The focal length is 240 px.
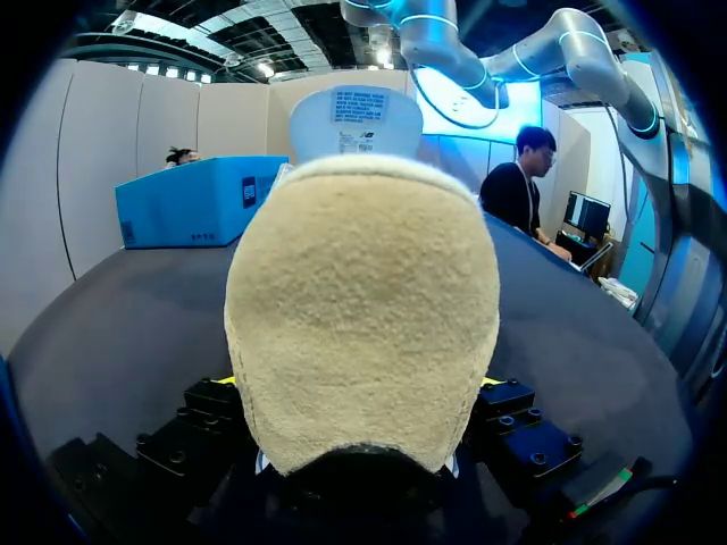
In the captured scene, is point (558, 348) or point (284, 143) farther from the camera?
point (284, 143)

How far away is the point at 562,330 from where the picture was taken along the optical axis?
0.177 meters

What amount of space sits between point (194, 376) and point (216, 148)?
2.597 m

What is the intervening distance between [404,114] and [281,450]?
0.171 metres

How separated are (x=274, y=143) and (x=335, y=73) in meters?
1.025

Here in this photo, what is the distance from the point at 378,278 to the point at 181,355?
17.5cm

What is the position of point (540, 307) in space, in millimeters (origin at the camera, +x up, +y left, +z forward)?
(-33, -204, 217)

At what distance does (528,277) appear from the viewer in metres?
0.284

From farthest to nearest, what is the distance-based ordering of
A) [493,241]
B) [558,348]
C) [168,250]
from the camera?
[493,241], [168,250], [558,348]

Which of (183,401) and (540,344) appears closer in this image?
(183,401)

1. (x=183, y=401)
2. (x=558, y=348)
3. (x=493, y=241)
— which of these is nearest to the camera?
(x=183, y=401)

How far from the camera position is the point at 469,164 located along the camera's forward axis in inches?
69.71

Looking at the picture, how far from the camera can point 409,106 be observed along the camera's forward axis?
0.118m

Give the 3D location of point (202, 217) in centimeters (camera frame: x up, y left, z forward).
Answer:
(9.5, 24.6, 30.7)

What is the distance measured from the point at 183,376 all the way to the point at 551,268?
506mm

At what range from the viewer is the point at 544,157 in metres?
0.825

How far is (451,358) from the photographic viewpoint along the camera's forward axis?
0.048 m

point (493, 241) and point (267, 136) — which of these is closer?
point (493, 241)

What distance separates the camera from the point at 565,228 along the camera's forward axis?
1.828m

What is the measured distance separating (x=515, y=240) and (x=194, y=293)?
0.591 metres

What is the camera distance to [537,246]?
43.2cm

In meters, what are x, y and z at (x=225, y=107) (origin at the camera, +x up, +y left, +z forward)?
(1.748, 1.382, 1.692)

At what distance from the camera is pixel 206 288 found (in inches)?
8.70
